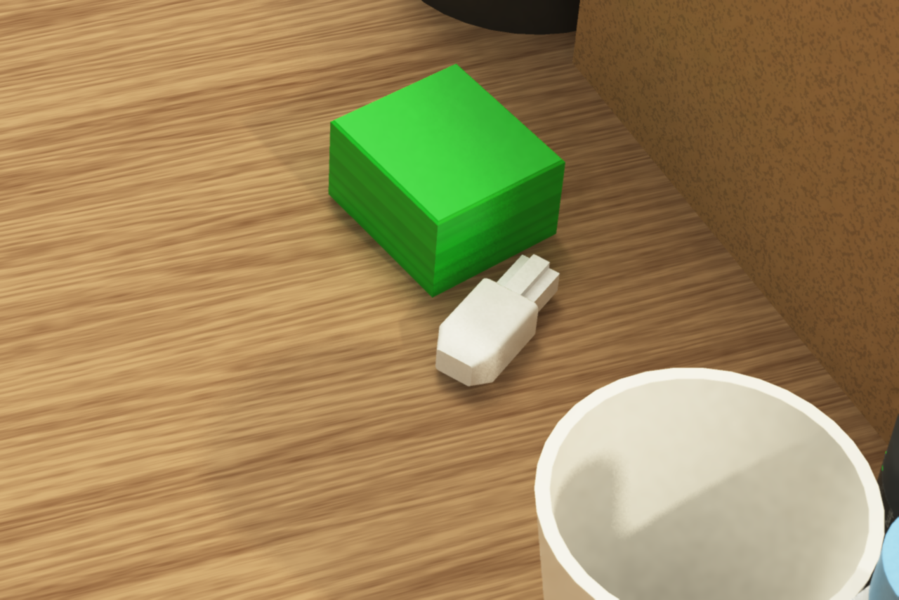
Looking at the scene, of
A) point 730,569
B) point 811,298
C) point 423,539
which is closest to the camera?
point 730,569

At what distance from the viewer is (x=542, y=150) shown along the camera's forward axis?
1.982ft

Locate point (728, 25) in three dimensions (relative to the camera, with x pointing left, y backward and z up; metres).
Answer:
(-0.071, -0.585, 0.070)

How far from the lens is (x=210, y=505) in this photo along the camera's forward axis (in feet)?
1.813

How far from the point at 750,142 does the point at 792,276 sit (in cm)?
3.6

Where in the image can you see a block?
[444,178]

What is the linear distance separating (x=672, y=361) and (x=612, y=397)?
0.115 metres

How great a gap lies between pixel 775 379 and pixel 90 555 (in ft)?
0.594

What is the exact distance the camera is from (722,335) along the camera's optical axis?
0.601m

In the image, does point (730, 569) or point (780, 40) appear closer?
point (730, 569)

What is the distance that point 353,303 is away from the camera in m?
0.601

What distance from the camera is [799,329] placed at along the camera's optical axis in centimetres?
60.0

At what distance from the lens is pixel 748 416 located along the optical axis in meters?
0.489

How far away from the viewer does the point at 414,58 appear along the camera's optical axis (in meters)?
0.670

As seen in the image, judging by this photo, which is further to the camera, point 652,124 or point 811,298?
point 652,124

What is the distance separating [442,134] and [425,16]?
0.287 feet

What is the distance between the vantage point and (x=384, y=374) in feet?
1.919

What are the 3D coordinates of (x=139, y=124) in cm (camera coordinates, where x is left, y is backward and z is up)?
(8.7, -64.4, 5.0)
